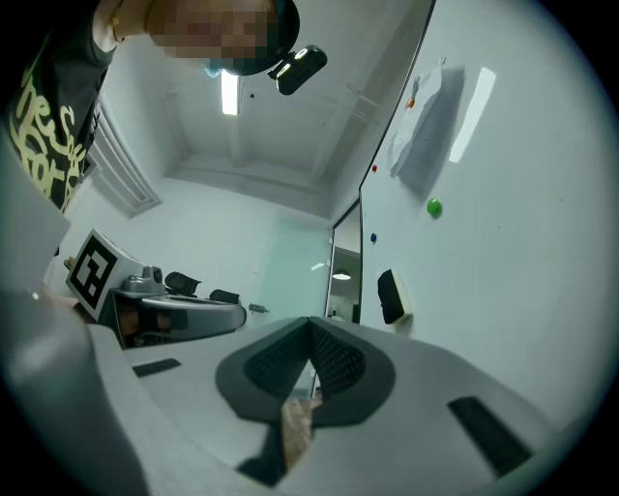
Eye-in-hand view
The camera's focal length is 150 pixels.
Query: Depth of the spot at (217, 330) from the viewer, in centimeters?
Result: It's about 11.9 cm away.
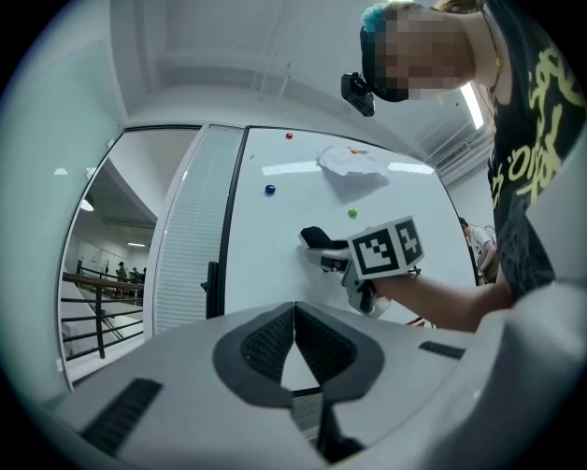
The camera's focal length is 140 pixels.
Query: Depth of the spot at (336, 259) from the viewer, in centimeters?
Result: It's about 23.8 cm away.
